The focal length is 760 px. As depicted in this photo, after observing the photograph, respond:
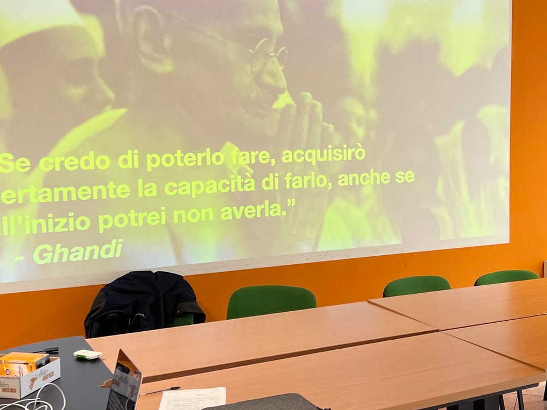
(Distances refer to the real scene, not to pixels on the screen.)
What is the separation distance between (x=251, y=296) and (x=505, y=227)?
2.50m

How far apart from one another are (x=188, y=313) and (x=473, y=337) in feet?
6.03

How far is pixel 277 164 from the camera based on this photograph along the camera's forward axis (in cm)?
491

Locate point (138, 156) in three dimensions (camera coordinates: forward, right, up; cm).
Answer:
(458, -79, 29)

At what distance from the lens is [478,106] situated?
5475 mm

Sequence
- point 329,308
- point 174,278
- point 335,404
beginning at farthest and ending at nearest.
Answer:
1. point 174,278
2. point 329,308
3. point 335,404

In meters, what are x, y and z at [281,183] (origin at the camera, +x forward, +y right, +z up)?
(4.93, 0.06, 0.14)

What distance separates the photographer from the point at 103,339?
3.29 meters

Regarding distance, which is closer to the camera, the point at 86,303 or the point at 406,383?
the point at 406,383

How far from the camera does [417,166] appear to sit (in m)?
5.33

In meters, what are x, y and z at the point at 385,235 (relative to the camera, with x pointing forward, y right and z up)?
(5.26, 0.78, -0.22)

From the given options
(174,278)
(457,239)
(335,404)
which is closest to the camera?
(335,404)

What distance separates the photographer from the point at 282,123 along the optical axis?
4899 millimetres

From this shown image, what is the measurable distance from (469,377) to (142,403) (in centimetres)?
111

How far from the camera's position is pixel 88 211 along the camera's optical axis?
14.8 ft

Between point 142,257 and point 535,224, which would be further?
point 535,224

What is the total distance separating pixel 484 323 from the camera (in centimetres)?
334

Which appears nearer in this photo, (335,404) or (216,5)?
(335,404)

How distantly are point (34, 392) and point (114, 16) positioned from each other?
253 cm

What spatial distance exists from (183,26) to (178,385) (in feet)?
8.43

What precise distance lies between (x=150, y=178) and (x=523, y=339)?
2.45 m

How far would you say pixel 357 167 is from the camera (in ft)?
16.8

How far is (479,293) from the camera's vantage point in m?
3.93
